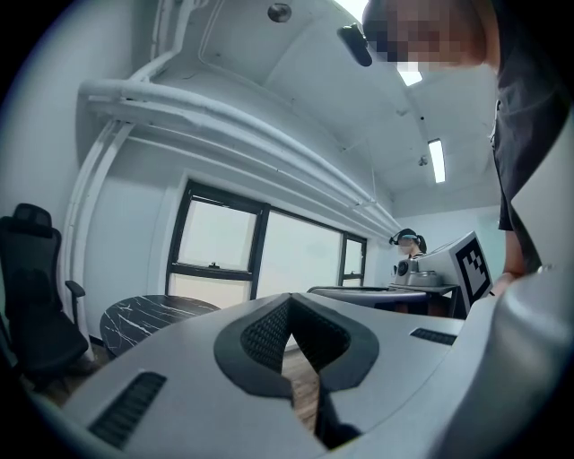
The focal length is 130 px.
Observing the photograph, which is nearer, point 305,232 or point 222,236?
point 222,236

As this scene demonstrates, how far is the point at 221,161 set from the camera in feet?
3.64

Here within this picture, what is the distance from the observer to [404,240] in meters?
1.09

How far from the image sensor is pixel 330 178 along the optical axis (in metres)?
1.21

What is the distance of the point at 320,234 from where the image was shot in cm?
216.9

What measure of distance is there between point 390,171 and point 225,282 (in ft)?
12.00

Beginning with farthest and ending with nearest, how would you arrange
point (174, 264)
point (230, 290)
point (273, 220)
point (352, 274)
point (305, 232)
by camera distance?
1. point (352, 274)
2. point (305, 232)
3. point (273, 220)
4. point (230, 290)
5. point (174, 264)

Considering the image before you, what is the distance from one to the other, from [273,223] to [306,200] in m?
0.51

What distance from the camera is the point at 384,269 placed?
2.73m

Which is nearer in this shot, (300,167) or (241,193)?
(300,167)

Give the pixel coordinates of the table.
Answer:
[148, 315]

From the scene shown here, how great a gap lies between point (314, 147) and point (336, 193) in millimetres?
733

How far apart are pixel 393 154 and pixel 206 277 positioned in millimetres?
3482

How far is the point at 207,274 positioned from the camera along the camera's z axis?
3.969 feet

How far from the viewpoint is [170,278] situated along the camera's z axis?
101.7 cm

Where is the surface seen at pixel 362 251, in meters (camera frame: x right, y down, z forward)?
(1.713, 0.522, 2.842)

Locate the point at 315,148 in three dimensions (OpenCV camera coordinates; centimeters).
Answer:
(37.2, -108.9, 165.7)

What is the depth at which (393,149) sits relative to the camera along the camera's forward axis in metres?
1.87
